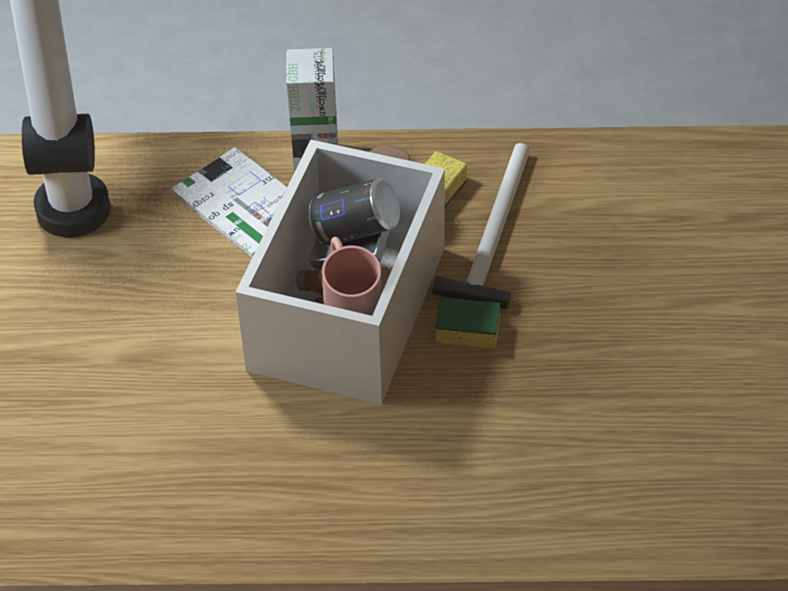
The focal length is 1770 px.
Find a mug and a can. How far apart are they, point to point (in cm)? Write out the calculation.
Mug: pixel (352, 278), depth ~ 244.2 cm
Can: pixel (354, 212), depth ~ 243.3 cm
Offset in the image plane ~ 9.2 cm
Depth offset = 244.2 - 243.3 = 0.9 cm
Total distance = sqrt(offset in the image plane**2 + depth offset**2) = sqrt(9.2**2 + 0.9**2) = 9.2 cm
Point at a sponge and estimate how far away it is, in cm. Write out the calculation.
Pixel: (467, 322)
Opposite edges: (437, 319), (498, 325)
Apparent size = sqrt((498 - 437)**2 + (325 - 319)**2) = 61 px
Real size ~ 8.6 cm
Distance = focal length * real size / apparent size = 1770 * 8.6 / 61 = 249.5 cm
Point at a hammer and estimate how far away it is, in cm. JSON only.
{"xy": [489, 242], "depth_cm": 259.3}
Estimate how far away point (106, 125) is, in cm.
369.8
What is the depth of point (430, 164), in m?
2.68
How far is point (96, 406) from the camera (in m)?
2.44
